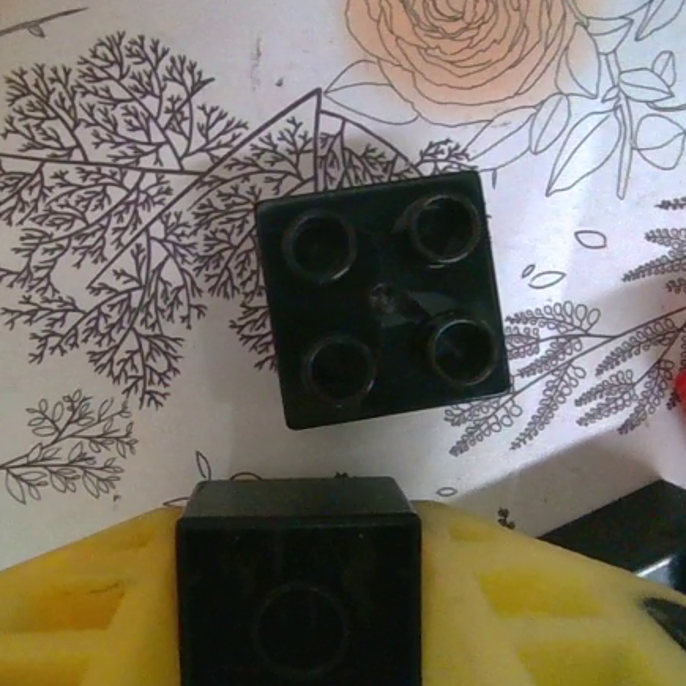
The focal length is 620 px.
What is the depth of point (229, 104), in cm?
10.1
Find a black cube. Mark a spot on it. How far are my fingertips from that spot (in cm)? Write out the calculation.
Where the fingertips would meet: pixel (301, 538), depth ≈ 9.4 cm
Black cube: pixel (300, 571), depth ≈ 8.1 cm
Ahead = object depth − fingertip depth = 8.1 − 9.4 = -1.3 cm
Right of the fingertips ≈ 0.0 cm
Down from the fingertips ≈ 0.0 cm
Straight-line distance = √(ahead² + right² + down²) = √((-1.3)² + 0.0² + 0.0²) = 1.3 cm
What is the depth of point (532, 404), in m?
0.103
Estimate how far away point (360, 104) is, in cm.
10.2
